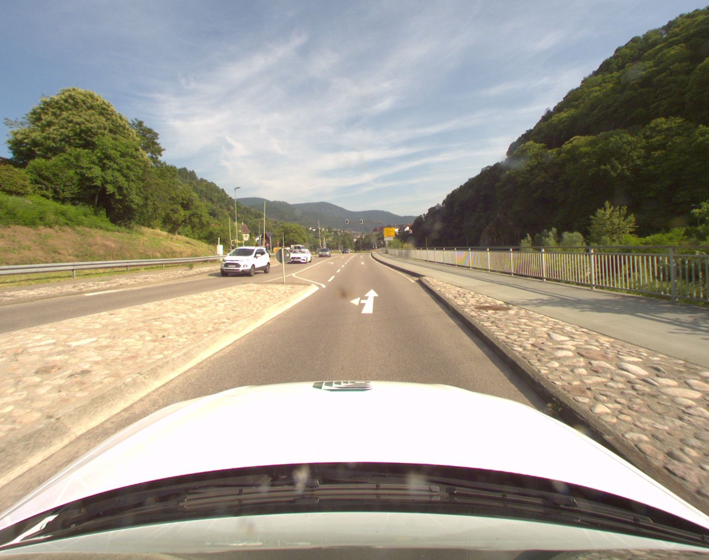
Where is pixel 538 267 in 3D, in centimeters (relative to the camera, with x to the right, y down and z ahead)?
(657, -50, 1315)

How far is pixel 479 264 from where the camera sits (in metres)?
18.5

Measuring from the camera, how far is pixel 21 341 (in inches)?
184

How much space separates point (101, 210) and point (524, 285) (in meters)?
45.4

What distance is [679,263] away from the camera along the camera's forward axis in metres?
7.69

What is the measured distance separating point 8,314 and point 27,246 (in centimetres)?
2497

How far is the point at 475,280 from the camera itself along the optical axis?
13.6m

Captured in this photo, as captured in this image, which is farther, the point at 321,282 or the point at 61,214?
the point at 61,214

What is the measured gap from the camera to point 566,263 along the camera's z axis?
1403 cm

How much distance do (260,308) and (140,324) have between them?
8.20 feet

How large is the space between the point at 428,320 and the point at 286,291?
4.99 metres

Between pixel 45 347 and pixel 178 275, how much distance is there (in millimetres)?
14591

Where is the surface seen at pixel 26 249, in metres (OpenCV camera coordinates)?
(-24.80, -2.25, 25.45)

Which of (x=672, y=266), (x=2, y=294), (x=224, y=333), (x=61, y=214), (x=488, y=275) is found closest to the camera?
(x=224, y=333)

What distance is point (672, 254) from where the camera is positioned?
789cm

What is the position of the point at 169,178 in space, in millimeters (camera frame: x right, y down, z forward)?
(-28108, -15273, 51246)

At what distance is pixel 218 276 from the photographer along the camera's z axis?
1855 cm

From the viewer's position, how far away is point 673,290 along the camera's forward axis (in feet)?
26.1

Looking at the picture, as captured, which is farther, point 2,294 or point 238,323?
point 2,294

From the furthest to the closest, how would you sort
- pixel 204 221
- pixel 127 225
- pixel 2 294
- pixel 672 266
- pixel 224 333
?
pixel 204 221 → pixel 127 225 → pixel 2 294 → pixel 672 266 → pixel 224 333

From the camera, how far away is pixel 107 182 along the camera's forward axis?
130 feet

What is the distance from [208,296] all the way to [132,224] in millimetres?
43288

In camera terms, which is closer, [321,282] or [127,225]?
[321,282]
